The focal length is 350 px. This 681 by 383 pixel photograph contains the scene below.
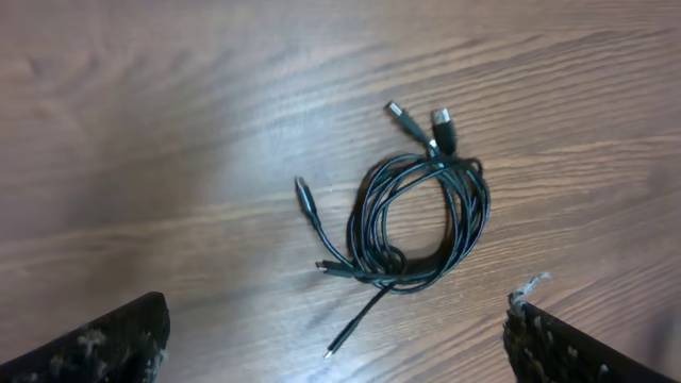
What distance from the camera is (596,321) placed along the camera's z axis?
413 mm

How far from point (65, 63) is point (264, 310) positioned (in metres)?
0.24

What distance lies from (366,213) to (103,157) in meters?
0.21

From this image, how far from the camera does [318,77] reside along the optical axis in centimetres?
29.2

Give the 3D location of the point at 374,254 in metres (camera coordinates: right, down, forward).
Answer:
(0.029, 0.056, 0.311)

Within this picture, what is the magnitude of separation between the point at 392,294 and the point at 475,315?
0.10 meters

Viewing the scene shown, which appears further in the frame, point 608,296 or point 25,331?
point 608,296

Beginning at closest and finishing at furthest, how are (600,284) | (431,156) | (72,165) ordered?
1. (72,165)
2. (431,156)
3. (600,284)

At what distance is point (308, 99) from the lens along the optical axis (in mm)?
291

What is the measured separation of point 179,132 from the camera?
0.868ft

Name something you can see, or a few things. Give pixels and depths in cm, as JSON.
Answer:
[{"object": "coil", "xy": [393, 259], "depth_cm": 31.6}]

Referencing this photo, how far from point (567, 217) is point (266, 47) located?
362 millimetres

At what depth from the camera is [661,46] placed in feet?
1.32

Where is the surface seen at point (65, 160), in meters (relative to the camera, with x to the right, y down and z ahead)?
(-0.198, -0.023, 0.245)

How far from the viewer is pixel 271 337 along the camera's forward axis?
0.30m

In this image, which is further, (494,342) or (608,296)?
(608,296)

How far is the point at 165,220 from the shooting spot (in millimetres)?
267

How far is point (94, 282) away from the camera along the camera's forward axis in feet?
0.84
